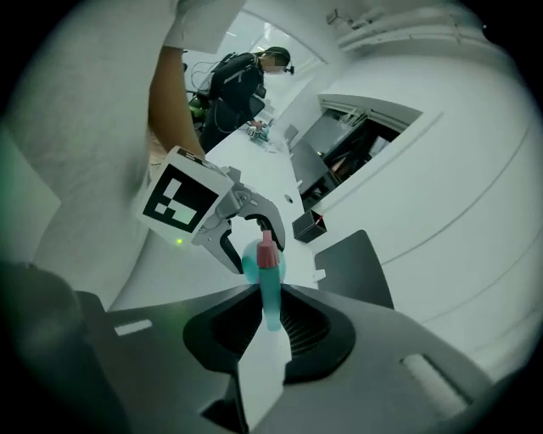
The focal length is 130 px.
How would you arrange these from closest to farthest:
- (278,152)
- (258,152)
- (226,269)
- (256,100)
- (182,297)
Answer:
(182,297) < (226,269) < (258,152) < (278,152) < (256,100)

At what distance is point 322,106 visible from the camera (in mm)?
1634

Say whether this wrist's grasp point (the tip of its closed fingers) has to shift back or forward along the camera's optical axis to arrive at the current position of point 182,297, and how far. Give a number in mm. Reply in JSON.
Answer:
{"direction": "forward", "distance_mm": 93}

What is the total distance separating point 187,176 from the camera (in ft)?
0.28

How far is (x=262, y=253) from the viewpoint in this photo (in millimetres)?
94

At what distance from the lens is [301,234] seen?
1.656 ft

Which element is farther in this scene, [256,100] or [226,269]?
[256,100]

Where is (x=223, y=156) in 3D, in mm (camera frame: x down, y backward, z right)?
(-292, -554, -232)

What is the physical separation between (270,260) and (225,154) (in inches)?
24.90

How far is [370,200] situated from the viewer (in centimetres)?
58.7

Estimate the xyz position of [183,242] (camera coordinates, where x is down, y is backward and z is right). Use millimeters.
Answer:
(25, -112, -89)

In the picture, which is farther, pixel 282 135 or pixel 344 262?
pixel 282 135

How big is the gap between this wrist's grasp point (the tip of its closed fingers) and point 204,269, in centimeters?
21.9

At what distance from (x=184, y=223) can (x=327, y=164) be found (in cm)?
160.5

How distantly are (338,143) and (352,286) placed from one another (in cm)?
144.4

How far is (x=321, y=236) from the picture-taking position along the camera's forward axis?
2.565 ft

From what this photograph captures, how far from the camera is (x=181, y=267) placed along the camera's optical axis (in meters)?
0.23

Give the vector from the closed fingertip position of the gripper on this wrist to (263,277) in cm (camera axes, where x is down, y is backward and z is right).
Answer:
(-0.5, 1.1, 0.0)

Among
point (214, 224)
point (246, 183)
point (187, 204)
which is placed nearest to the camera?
point (187, 204)

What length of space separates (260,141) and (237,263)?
105.8cm

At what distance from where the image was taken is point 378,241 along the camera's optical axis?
49.1cm

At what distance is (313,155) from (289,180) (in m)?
0.26

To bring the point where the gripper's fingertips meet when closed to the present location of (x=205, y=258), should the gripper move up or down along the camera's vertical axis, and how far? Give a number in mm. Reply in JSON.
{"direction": "down", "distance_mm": 44}

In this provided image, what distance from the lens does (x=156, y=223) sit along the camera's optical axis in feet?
0.29

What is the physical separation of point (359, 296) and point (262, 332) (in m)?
0.29

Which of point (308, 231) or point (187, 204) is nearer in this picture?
point (187, 204)

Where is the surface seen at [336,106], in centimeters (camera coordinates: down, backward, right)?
(-148.3, -127.6, 85.5)
